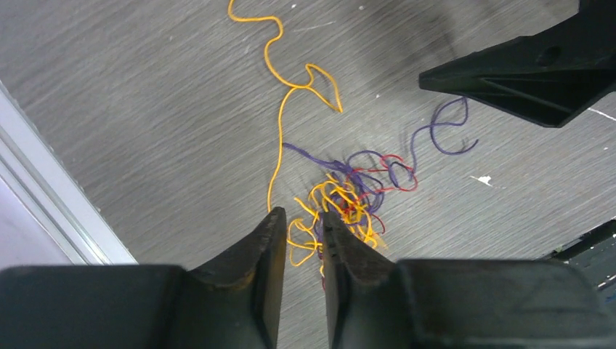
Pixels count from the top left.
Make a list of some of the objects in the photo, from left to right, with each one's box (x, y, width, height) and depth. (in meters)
purple string: [283, 97, 196, 145], 0.288 m
yellow string: [287, 174, 100, 92], 0.292 m

